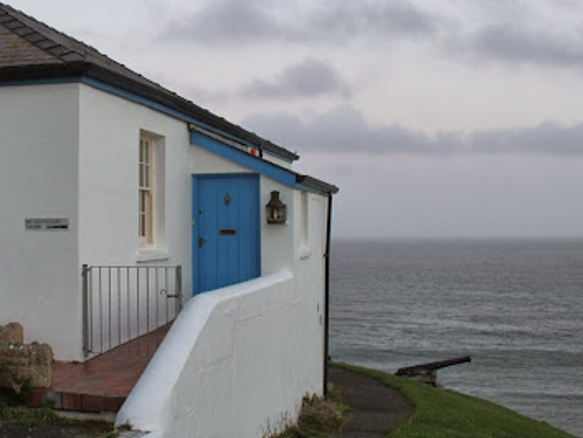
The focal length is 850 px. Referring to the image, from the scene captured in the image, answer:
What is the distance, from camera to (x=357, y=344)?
52.6 meters

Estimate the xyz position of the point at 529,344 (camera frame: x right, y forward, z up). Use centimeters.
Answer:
(1467, 5469, -785)

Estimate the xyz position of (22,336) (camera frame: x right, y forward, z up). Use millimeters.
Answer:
(-3281, 10106, -1428)

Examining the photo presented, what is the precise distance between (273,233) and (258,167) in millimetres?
1085

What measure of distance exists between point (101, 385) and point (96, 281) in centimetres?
208

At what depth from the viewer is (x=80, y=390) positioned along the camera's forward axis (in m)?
8.59

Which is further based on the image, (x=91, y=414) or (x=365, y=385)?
(x=365, y=385)

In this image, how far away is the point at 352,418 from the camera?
16.0 metres

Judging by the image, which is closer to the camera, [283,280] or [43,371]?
[43,371]

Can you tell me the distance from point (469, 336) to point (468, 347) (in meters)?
5.84

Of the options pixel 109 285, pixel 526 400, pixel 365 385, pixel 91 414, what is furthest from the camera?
pixel 526 400

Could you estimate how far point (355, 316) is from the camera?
69429 millimetres

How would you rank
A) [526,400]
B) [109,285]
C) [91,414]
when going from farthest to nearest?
[526,400], [109,285], [91,414]

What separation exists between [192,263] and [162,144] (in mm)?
2219

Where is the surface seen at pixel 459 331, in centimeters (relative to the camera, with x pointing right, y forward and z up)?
(1161, 6061, -783)

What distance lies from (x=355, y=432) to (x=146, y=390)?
7.07 metres

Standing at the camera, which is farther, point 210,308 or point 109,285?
point 109,285

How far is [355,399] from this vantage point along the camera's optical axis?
63.7 feet

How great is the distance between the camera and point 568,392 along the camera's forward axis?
129ft

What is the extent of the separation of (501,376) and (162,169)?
34.2 metres

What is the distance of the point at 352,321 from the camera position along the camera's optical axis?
6578cm

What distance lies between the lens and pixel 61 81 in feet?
33.4

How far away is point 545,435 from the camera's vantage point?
1775cm
